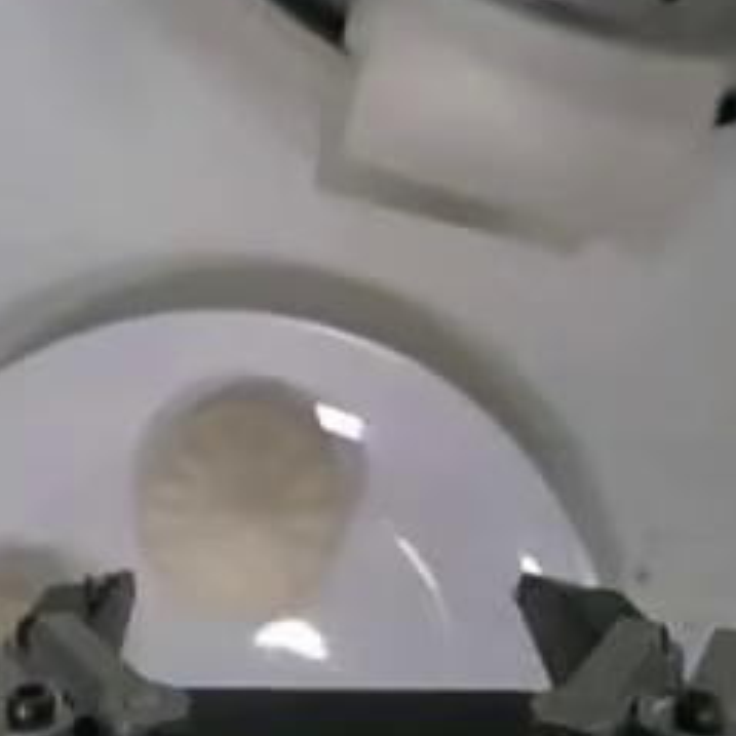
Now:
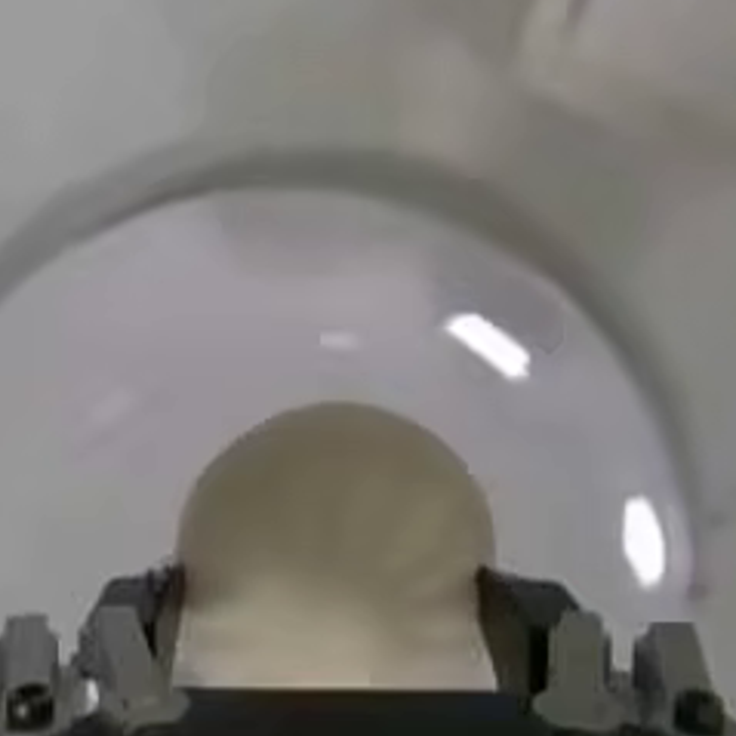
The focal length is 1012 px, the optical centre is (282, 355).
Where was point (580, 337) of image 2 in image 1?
[460, 410]
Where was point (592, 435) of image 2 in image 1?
[491, 504]
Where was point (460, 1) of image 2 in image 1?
[302, 112]
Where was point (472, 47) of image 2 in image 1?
[320, 152]
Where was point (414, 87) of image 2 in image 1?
[270, 197]
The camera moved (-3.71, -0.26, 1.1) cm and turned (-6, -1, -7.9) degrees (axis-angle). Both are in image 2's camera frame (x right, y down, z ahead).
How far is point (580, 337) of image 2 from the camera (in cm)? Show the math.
Same point in image 1: (460, 410)
Lens distortion: small
Corrected for the turn = (460, 410) rotated by (6, 1, 7.9) degrees = (476, 329)
Disparity in x = 476 - 580 = -104 px
Pixels from centre = 476 - 282 = 194 px
Depth = (focal length * move right - pixels from centre * move ahead) / disparity = (1012 * (-3.71) - 194 * 1.1) / (-104) = (-3754.52 - 213.4) / (-104) = -3967.92 / (-104) = 38.2 cm
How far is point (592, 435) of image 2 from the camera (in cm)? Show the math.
Same point in image 1: (491, 504)
Lens distortion: small
Corrected for the turn = (491, 504) rotated by (6, 1, 7.9) degrees = (492, 426)
Disparity in x = 492 - 592 = -100 px
Pixels from centre = 492 - 282 = 210 px
Depth = (focal length * move right - pixels from centre * move ahead) / disparity = (1012 * (-3.71) - 210 * 1.1) / (-100) = (-3754.52 - 231) / (-100) = -3985.52 / (-100) = 39.9 cm
